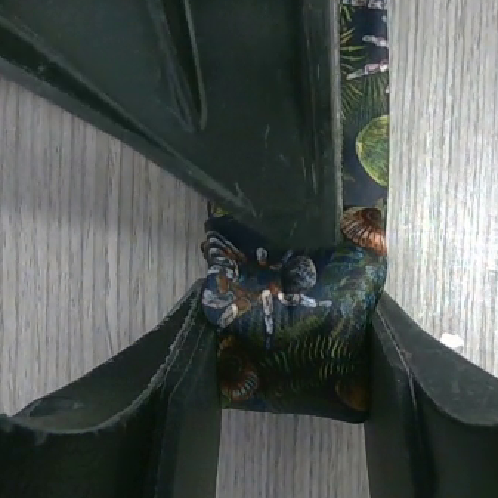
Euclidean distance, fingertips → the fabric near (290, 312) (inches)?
1.5 in in a straight line.
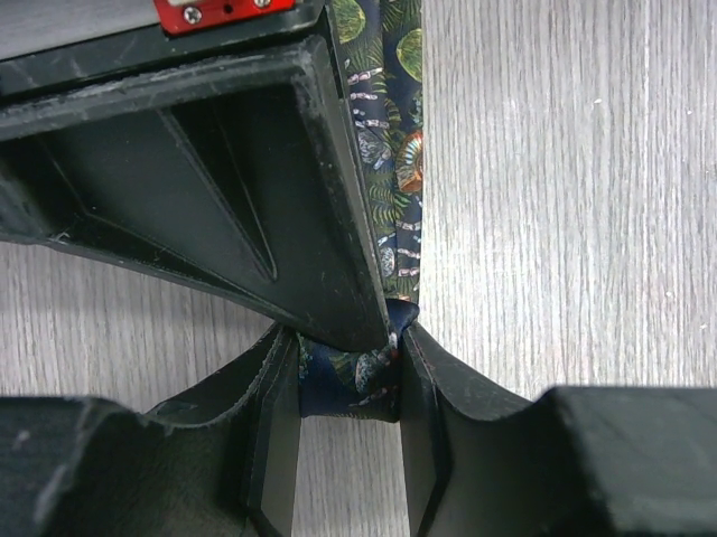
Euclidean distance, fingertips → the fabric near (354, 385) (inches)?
1.2 in in a straight line.
